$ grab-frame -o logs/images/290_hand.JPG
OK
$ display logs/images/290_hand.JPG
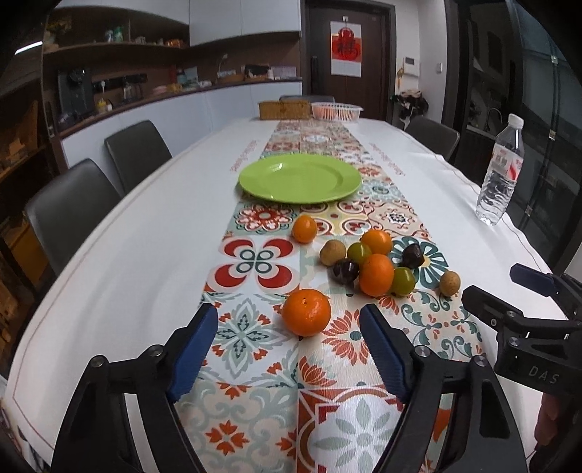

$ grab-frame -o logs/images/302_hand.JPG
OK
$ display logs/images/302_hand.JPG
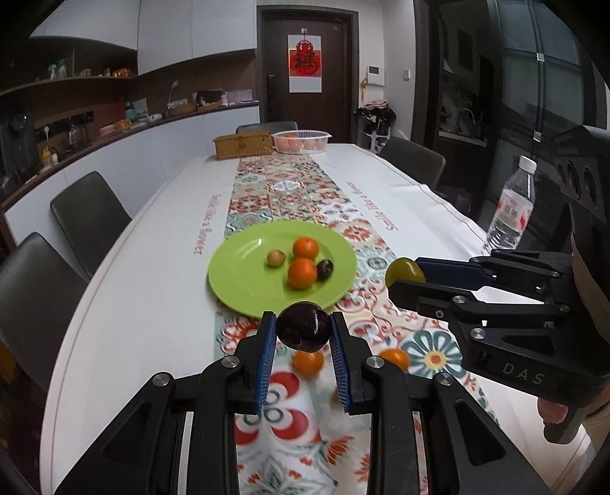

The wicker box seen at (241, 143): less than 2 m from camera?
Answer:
Yes
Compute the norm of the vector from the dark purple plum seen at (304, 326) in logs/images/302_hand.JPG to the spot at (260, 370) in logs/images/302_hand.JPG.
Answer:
About 0.039 m
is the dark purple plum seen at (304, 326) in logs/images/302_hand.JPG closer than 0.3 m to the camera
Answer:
Yes
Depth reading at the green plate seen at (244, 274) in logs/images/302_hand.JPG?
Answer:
About 0.339 m
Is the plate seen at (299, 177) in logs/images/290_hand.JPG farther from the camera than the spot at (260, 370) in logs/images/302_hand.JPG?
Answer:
Yes
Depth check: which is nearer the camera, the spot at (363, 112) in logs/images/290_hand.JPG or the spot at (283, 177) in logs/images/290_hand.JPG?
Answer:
The spot at (283, 177) in logs/images/290_hand.JPG
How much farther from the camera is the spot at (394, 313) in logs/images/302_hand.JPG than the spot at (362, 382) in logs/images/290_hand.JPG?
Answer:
0.139 m
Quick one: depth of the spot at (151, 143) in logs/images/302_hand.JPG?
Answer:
About 1.372 m
